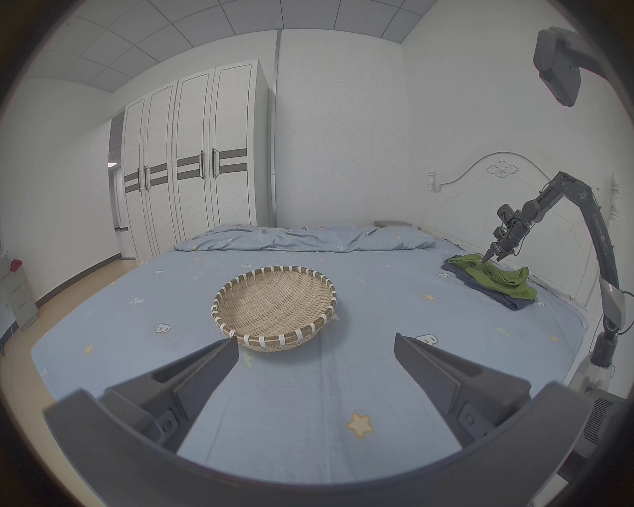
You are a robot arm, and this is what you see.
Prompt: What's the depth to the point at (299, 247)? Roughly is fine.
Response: 89 cm

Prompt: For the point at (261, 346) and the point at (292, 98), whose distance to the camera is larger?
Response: the point at (292, 98)

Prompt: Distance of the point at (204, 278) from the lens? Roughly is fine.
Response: 57 cm

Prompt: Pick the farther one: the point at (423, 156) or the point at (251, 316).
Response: the point at (423, 156)

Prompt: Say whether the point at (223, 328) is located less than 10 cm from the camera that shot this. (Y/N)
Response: N

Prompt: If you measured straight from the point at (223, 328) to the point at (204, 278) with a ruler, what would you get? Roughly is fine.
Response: 41 cm

